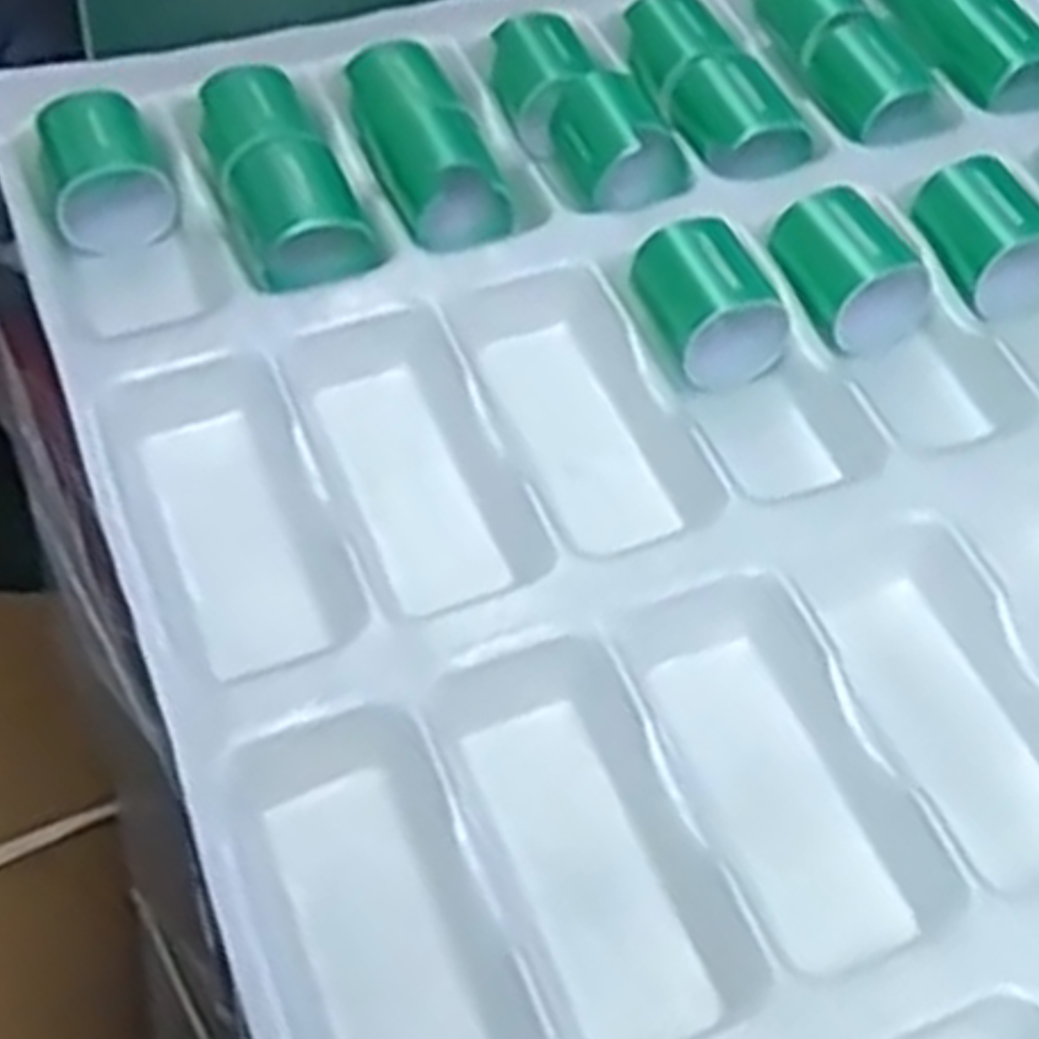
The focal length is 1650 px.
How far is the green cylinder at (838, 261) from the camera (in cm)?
44.5
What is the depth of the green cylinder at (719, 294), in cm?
43.2
